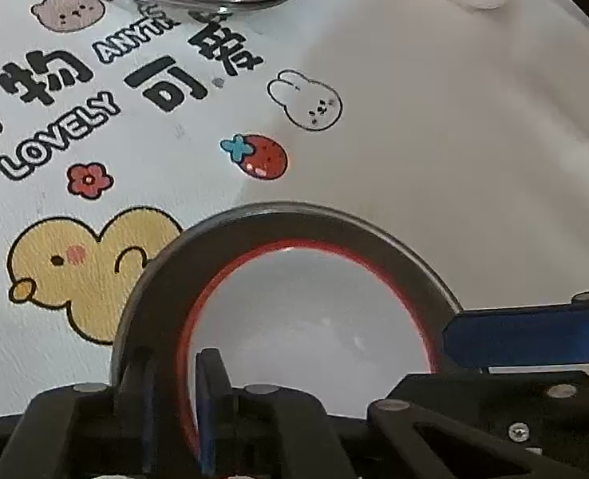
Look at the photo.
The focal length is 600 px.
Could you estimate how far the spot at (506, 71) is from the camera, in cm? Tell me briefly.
In camera coordinates, the spot at (506, 71) has a depth of 41.2 centimetres.
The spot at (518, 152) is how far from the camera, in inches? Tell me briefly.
Along the camera's viewing axis, the spot at (518, 152) is 14.3 inches out.
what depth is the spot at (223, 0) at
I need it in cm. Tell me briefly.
The distance from the camera to the spot at (223, 0) is 28.6 centimetres.
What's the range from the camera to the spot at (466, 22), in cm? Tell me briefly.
The spot at (466, 22) is at a depth of 43.1 centimetres.
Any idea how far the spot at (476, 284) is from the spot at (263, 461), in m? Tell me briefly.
A string stretched from the spot at (476, 284) to the spot at (263, 461) would measure 0.211 metres.
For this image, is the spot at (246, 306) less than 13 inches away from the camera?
Yes
